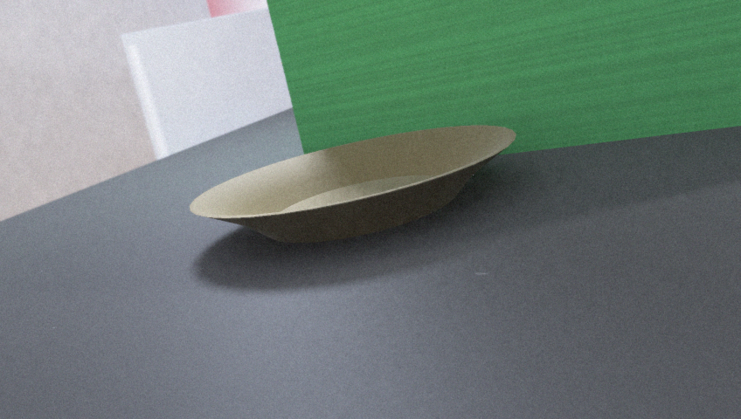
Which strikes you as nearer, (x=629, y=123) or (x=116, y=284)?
(x=116, y=284)

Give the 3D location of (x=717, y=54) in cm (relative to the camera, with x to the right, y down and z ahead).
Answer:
(15.5, -6.9, 30.8)

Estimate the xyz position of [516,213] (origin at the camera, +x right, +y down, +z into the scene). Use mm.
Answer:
(54, 1, 256)

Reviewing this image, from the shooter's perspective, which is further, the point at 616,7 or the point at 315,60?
the point at 315,60

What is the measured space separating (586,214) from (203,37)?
5.359ft

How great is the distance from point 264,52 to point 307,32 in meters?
1.474

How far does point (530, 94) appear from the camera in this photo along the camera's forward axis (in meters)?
0.350

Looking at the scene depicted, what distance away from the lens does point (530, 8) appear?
1.107 feet

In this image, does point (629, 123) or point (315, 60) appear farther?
point (315, 60)

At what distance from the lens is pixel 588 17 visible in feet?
1.073

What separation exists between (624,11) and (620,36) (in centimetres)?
1.1

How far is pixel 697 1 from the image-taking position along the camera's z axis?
0.305m

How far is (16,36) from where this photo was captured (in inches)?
130.97

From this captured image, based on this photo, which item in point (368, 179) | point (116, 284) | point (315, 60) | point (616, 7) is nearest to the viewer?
point (116, 284)

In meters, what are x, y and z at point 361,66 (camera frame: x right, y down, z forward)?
(-0.005, -0.080, 0.388)

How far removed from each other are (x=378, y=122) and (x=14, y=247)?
0.233 meters

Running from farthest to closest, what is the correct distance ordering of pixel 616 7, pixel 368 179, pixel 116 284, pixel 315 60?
pixel 315 60
pixel 368 179
pixel 616 7
pixel 116 284

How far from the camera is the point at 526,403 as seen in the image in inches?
5.21

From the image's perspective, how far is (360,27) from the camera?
381 millimetres

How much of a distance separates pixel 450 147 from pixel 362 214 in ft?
0.331

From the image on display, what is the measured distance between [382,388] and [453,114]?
0.799 ft

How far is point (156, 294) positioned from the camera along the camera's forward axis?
0.256 metres

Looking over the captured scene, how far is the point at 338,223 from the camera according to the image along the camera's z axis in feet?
0.862
